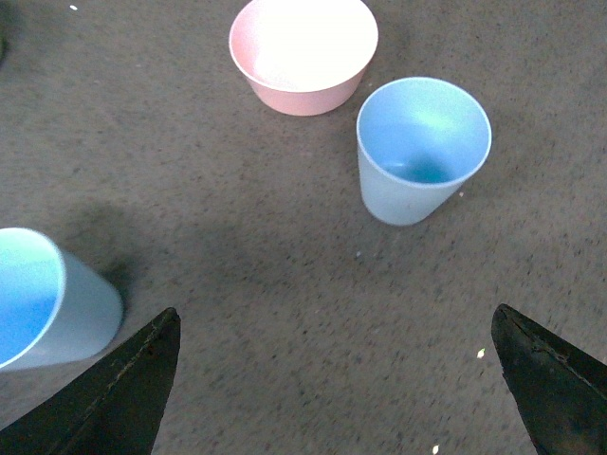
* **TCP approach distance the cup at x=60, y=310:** 7.1 cm
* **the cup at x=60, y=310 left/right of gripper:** Left
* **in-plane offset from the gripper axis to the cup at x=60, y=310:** 13.4 cm left and 6.3 cm down
